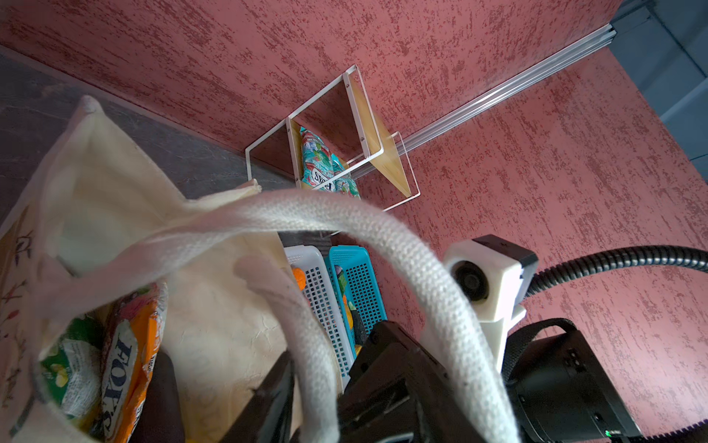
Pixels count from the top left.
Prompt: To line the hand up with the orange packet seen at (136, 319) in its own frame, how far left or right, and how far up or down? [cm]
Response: 16.1 centimetres left, 6.0 centimetres down

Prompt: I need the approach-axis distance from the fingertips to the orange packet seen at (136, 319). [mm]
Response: 78 millimetres

